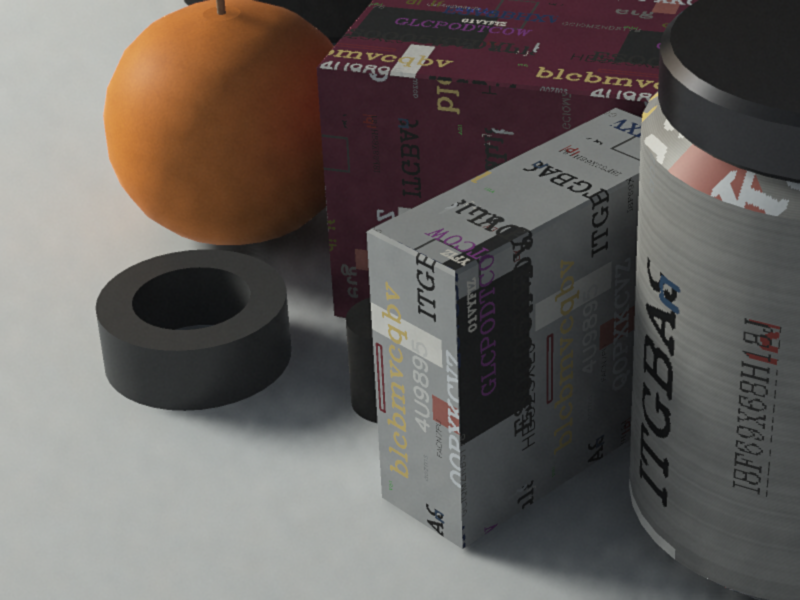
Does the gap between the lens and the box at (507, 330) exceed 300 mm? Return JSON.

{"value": true}

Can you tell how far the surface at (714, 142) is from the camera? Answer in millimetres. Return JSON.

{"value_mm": 358}

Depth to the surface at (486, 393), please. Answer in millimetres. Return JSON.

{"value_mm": 412}

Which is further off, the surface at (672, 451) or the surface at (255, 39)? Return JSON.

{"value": "surface at (255, 39)"}

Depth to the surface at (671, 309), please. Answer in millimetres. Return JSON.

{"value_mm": 383}

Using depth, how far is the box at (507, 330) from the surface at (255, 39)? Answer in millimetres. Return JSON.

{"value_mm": 151}

